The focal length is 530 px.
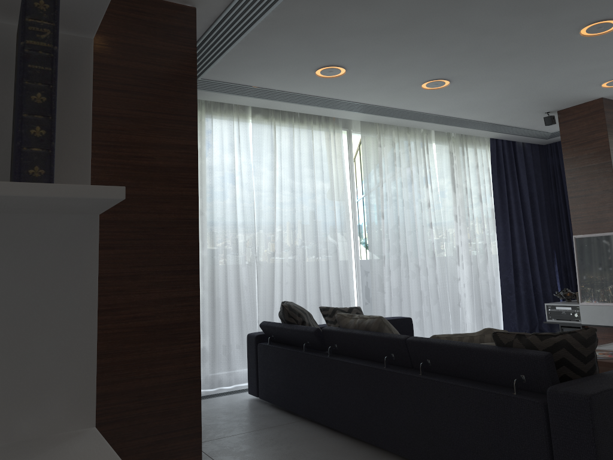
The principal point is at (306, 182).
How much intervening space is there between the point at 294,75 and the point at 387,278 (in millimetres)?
2514

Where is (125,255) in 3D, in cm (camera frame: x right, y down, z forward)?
(-93, 37, 271)

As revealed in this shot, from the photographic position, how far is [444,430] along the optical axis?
2427mm

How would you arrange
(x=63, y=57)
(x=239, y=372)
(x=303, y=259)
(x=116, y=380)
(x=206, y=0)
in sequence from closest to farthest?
(x=63, y=57)
(x=116, y=380)
(x=206, y=0)
(x=239, y=372)
(x=303, y=259)

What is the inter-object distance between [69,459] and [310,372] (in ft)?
9.44

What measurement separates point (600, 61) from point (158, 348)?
4006 millimetres

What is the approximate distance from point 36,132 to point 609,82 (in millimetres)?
5225

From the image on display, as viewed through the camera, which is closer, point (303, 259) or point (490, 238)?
point (303, 259)

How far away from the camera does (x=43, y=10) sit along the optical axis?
827 mm

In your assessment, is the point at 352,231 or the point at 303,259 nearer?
the point at 303,259

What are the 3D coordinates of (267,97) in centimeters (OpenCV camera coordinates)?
(-36, -77, 483)

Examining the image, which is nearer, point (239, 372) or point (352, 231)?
point (239, 372)

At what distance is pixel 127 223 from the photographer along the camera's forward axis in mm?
2743

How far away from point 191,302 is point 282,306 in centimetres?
112

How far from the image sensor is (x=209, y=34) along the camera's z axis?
3.53 meters

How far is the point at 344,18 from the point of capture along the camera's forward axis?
3386 millimetres

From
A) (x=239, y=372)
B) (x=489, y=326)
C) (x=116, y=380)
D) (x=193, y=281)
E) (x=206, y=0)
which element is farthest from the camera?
(x=489, y=326)

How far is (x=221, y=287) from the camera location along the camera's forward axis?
15.6 ft

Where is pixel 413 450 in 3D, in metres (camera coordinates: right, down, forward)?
(0.53, 1.31, 2.59)

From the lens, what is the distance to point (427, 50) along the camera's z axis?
3936 millimetres

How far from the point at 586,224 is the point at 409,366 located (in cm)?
352

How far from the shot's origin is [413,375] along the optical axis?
262cm

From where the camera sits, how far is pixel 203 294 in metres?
4.67
